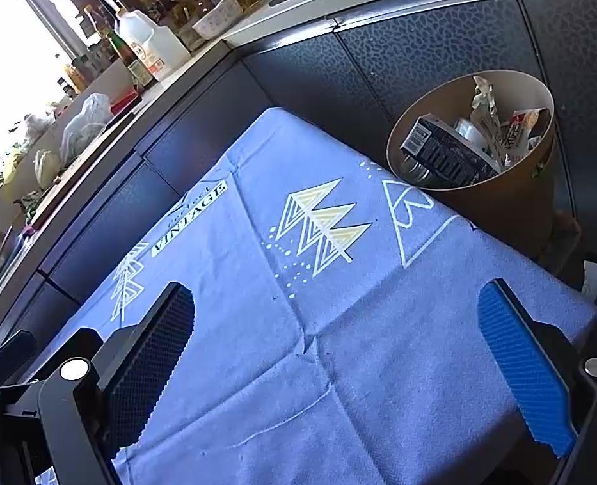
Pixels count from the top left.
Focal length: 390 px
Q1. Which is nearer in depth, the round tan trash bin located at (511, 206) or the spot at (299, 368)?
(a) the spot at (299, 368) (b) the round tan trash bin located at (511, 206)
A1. a

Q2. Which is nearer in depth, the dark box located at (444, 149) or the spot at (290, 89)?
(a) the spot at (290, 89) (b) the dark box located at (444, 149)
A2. b

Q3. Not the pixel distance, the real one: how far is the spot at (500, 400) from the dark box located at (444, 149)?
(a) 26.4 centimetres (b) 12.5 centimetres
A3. a

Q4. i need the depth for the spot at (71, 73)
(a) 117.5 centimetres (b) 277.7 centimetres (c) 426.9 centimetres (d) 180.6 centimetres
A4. a

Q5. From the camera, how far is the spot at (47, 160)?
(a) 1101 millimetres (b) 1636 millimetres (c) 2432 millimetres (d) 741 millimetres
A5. a

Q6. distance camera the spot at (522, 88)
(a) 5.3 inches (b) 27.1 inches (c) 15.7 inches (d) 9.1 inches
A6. c

